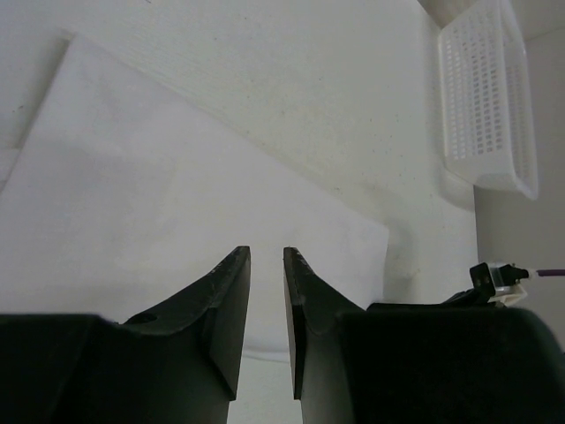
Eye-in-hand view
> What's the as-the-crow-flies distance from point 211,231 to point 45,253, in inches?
4.2
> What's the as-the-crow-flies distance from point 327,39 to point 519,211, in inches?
22.7
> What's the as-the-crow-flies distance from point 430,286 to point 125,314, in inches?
17.8
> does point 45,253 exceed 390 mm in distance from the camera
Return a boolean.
false
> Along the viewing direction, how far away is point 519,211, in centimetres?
69.8
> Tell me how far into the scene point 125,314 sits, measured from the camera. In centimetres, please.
20.8
